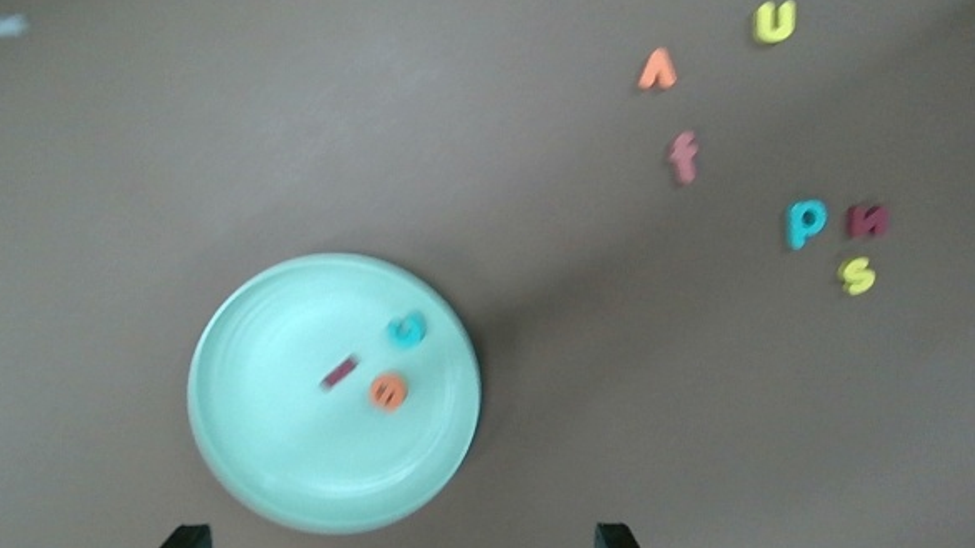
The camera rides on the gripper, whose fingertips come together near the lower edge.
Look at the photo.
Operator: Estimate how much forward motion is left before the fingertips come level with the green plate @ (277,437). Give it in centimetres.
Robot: 29.3 cm
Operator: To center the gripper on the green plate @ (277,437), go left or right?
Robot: left
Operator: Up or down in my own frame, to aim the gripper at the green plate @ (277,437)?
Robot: down
